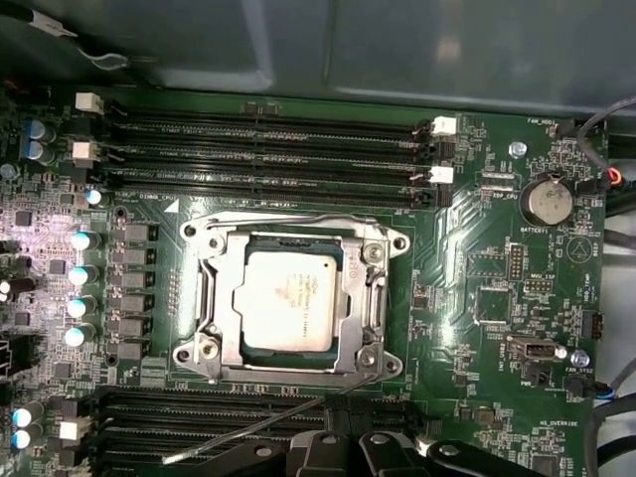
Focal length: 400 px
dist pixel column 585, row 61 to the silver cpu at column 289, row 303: 142 mm
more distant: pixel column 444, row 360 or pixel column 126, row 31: pixel column 444, row 360
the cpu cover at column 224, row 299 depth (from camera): 170 mm
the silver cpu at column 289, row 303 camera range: 169 mm
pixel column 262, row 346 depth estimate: 170 mm
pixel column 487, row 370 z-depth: 180 mm
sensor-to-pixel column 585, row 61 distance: 135 mm
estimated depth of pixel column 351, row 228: 175 mm
